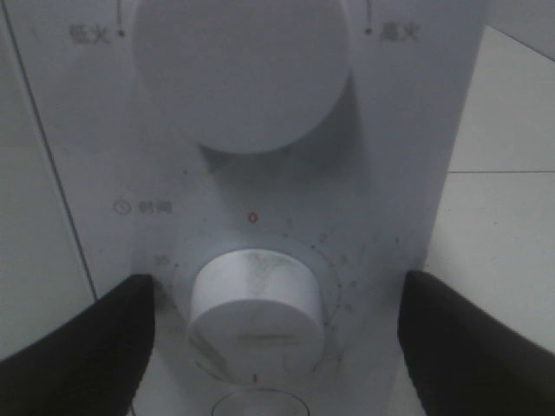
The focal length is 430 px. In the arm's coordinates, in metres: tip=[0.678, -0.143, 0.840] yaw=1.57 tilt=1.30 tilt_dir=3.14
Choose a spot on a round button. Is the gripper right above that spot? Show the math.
Round button: at (256, 403)
Going straight down, the gripper lands at: (278, 303)
Gap right in the picture ~ -0.006 m
Gap up in the picture ~ 0.001 m
Picture right, in the arm's axes = (cos(yaw), sin(yaw)) = (cos(1.57), sin(1.57)) = (0.001, 1.000)
Picture up, in the arm's axes = (-sin(yaw), cos(yaw)) = (-1.000, 0.001)
Move = gap right * picture right + gap up * picture up = -0.006 * (0.001, 1.000) + 0.001 * (-1.000, 0.001) = (-0.001, -0.006) m
Goal = tip + move = (0.678, -0.143) + (-0.001, -0.006) = (0.677, -0.149) m
Length of the move = sqrt((-0.001)**2 + (-0.006)**2) = 0.006 m
Lined up (within 0.02 m)? 0.006 < 0.02, so yes
